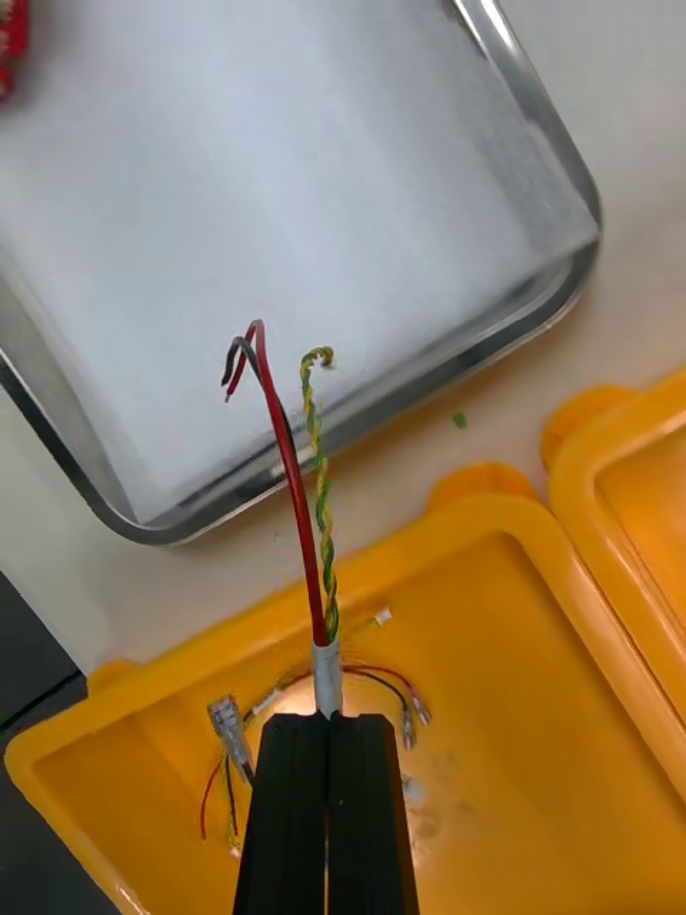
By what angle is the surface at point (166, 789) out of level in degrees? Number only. 84
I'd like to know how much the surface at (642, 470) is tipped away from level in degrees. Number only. 1
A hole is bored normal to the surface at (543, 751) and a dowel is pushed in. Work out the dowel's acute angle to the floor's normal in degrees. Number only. 1
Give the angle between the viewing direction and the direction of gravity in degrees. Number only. 20
